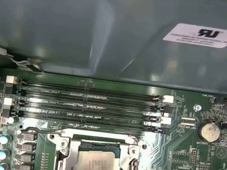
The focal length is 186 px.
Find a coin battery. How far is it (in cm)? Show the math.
Pixel: (208, 131)
Edges: (197, 131), (220, 133)
Span in pixels = √((220 − 197)² + (133 − 131)²) = 23 px
True span ≈ 2.3 cm
Depth = focal length × true span / span in pixels = 186 × 2.3 / 23 = 18.6 cm
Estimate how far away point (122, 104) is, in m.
0.187
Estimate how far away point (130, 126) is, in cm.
18.8
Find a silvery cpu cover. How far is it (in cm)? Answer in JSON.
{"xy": [63, 162], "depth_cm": 17.6}
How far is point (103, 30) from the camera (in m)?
0.090
